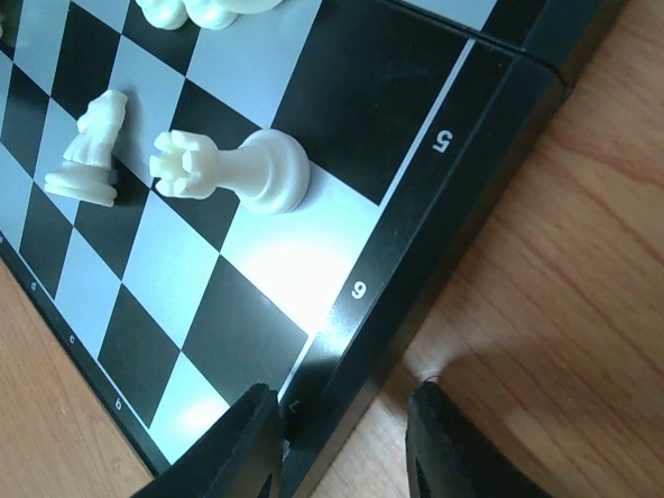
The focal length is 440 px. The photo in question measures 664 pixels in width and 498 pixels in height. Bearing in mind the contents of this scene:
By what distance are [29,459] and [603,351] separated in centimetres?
26.2

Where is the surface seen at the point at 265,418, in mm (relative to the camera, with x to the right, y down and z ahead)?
(-11, 28, 72)

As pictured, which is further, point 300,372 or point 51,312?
point 51,312

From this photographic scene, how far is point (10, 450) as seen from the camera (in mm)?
233

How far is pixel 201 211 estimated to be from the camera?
0.109 m

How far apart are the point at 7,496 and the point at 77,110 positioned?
8.94 inches

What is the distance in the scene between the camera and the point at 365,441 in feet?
0.346

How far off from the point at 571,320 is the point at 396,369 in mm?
38

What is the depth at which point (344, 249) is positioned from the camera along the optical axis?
0.086m

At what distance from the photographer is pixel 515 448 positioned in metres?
0.085

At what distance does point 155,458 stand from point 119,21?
125 millimetres

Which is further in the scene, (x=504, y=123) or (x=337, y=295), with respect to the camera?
(x=337, y=295)

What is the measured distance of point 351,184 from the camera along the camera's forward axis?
0.084 m

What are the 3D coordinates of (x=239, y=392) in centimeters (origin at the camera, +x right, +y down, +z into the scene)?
(-2.2, 3.4, 10.6)

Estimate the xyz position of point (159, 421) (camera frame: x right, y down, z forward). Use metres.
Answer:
(-0.049, 0.049, 0.126)

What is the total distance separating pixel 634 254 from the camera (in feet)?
0.236

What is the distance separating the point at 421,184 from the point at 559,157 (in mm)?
26

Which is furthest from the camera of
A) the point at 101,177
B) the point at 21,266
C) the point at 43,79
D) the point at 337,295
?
the point at 21,266

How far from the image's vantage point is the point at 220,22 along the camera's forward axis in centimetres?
9.8

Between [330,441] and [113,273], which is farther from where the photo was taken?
[113,273]

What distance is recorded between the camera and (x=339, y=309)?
8.7 centimetres

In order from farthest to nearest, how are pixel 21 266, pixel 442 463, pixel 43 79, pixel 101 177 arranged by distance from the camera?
pixel 21 266, pixel 43 79, pixel 101 177, pixel 442 463

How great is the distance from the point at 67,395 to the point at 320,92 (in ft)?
0.598
